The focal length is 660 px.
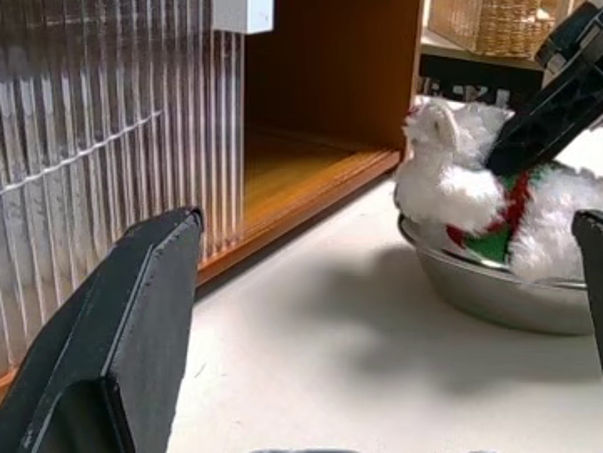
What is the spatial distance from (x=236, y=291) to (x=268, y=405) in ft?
0.298

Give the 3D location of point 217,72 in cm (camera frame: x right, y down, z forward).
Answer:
(-3.9, -7.2, 31.1)

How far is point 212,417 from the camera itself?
0.248 metres

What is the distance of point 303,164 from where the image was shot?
49.3 cm

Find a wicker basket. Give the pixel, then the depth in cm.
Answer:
(491,4), 108.3 cm

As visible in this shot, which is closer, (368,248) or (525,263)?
(525,263)

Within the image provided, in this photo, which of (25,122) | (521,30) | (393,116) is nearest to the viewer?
(25,122)

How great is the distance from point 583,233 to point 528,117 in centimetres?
21.7

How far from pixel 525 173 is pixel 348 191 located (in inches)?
6.94

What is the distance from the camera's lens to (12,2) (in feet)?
0.722

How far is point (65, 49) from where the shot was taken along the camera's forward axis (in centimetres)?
24.1

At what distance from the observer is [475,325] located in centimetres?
31.0

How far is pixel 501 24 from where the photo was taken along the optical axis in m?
1.097

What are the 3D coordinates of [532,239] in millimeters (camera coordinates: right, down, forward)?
(101, 6, 283)

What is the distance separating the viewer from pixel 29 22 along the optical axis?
22.7 centimetres

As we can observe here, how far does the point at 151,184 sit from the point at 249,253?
93 mm

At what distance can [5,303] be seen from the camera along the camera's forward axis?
0.247 metres
